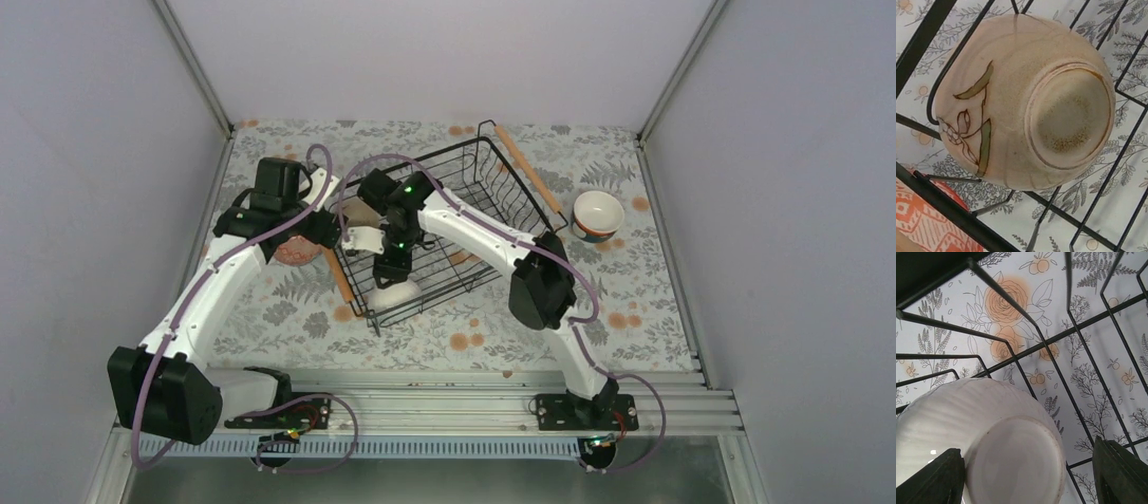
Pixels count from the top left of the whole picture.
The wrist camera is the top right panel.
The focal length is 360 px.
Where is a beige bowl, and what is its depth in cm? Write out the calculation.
Location: (1026, 109)
Endpoints: (979, 176), (1076, 32)
Size in the image = √((1076 − 979)² + (176 − 32)²) = 174 px
True size ≈ 9.7 cm
Depth = focal length × true size ÷ size in the image = 360 × 9.7 ÷ 174 = 20.1 cm
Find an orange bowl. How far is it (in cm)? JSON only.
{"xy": [910, 216], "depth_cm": 28.4}
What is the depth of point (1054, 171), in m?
0.199
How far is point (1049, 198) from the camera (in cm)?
27.8
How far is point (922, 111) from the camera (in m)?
0.319
